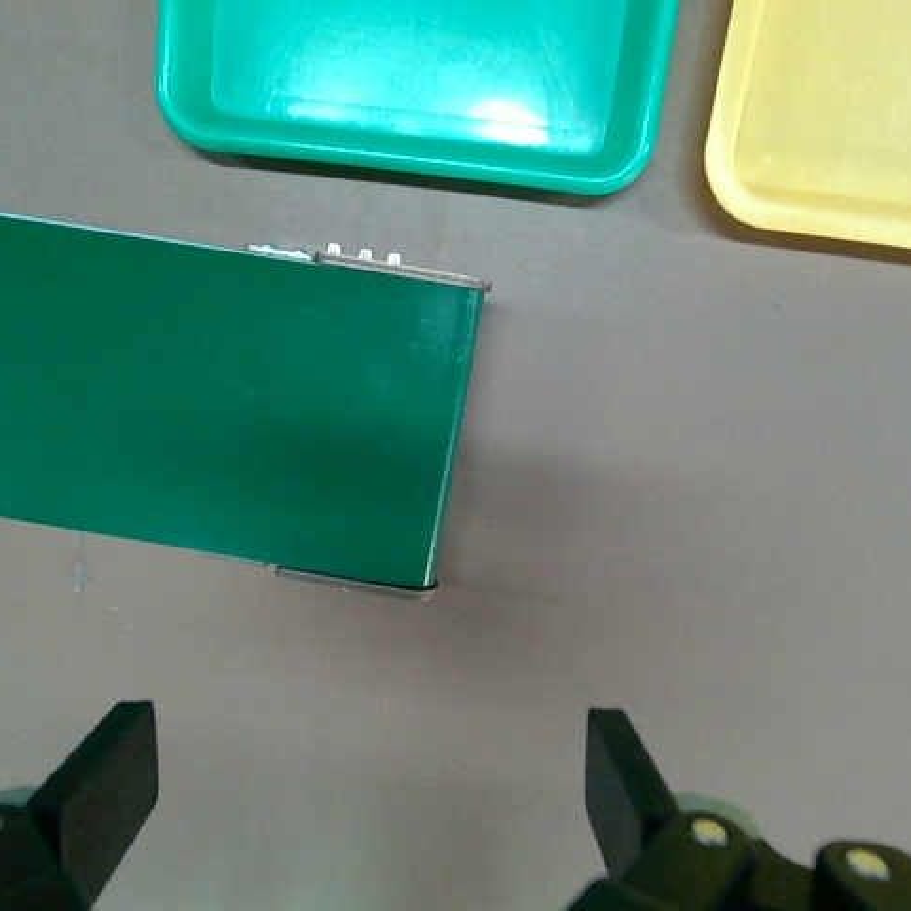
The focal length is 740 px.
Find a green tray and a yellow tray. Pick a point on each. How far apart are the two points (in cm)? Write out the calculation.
Green tray: pixel (538, 93), depth ≈ 38.1 cm
Yellow tray: pixel (870, 118), depth ≈ 37.4 cm
Offset across the image ≈ 17.1 cm
Depth offset = 38.1 − 37.4 = 0.7 cm
Total distance = √(offset across the image² + depth offset²) = √(17.1² + 0.7²) = 17.1 cm
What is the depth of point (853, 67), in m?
0.369
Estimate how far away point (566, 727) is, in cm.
45.8
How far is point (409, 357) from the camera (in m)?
0.345
